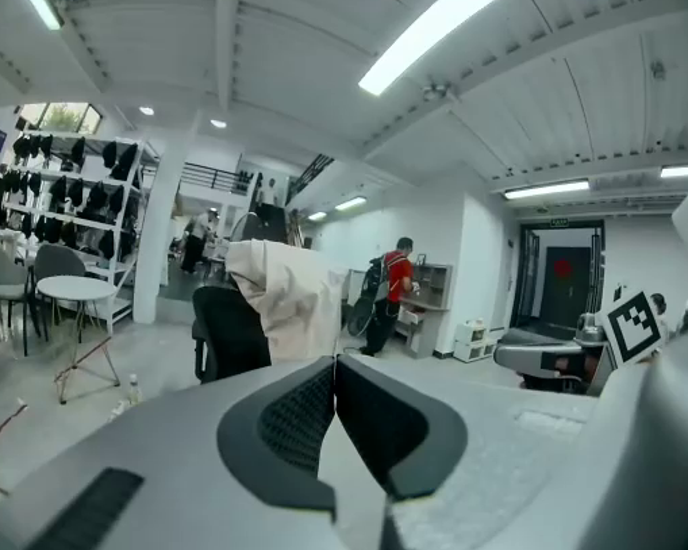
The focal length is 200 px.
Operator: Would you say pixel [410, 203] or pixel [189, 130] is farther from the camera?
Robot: pixel [410, 203]
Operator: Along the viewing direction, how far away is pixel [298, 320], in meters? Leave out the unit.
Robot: 0.4
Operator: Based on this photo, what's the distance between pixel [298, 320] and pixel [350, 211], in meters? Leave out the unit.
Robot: 5.0
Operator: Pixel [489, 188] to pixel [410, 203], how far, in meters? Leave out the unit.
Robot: 1.4
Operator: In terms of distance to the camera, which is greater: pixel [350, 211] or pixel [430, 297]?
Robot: pixel [350, 211]
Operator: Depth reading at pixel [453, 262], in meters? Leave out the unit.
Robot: 2.7
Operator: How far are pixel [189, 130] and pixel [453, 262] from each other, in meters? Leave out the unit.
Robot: 3.8
